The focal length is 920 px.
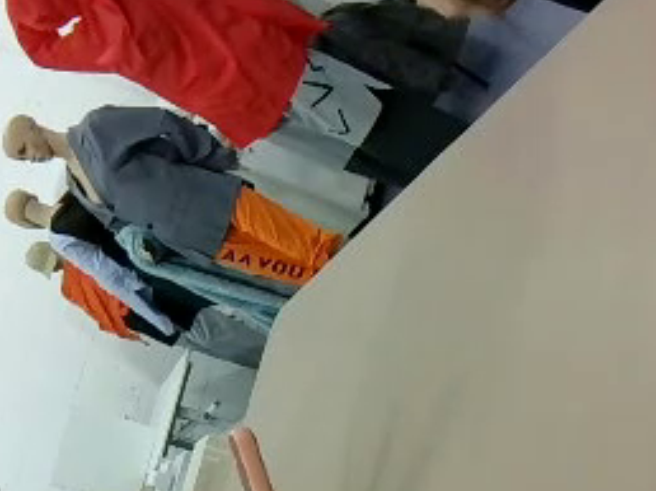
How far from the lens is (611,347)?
430mm

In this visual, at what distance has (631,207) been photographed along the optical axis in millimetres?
461

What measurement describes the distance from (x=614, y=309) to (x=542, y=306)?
0.262 feet

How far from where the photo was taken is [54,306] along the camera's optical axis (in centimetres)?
386.0

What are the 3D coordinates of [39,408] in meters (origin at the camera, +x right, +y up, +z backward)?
(-1.222, -0.668, -3.724)

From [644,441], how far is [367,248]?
1.960 feet

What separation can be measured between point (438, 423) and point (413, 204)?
0.290 m

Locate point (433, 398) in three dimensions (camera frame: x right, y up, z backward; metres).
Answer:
(0.074, -0.105, -0.631)

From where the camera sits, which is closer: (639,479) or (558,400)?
(639,479)

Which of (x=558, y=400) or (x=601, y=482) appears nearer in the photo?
(x=601, y=482)

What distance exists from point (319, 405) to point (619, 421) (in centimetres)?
53.6

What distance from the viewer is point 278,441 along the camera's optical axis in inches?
40.03

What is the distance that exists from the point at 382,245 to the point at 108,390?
3.202m

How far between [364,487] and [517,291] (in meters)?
0.222

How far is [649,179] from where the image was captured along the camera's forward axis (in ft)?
1.487

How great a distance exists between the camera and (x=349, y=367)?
2.794 ft

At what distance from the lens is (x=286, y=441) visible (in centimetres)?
99.9

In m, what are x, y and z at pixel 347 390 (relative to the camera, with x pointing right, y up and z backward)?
(0.018, -0.132, -0.840)

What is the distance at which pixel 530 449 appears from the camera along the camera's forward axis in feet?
1.539

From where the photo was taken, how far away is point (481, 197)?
2.229 ft
